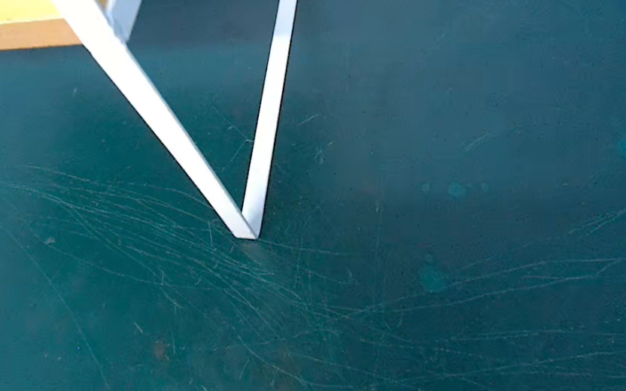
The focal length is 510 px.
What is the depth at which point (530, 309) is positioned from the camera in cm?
24.9

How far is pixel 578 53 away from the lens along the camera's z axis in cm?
30.7

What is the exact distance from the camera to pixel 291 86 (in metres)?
0.326

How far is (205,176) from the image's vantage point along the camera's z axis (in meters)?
0.218

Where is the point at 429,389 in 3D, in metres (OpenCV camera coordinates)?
(0.050, 0.081, 0.238)

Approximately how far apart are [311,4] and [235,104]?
0.090m

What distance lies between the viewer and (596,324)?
9.59 inches

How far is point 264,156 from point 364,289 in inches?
3.73

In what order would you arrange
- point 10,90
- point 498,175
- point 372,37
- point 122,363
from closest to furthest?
point 122,363
point 498,175
point 372,37
point 10,90

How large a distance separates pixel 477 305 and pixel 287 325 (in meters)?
0.091

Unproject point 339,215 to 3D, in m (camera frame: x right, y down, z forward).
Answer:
(0.012, 0.010, 0.282)

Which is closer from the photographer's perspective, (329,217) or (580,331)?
(580,331)

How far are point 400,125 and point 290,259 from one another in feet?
0.317

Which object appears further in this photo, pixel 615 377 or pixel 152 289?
pixel 152 289

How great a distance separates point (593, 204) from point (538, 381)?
3.41 inches

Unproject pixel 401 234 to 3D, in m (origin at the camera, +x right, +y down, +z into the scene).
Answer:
(0.043, 0.019, 0.273)

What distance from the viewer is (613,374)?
0.234m

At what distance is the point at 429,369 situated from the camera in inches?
9.53

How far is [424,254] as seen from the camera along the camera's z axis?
26.7 cm

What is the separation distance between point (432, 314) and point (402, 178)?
70 millimetres

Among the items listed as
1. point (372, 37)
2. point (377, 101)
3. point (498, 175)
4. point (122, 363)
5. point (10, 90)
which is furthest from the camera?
point (10, 90)

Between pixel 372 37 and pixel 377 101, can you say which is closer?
pixel 377 101

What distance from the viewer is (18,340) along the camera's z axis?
0.891 ft
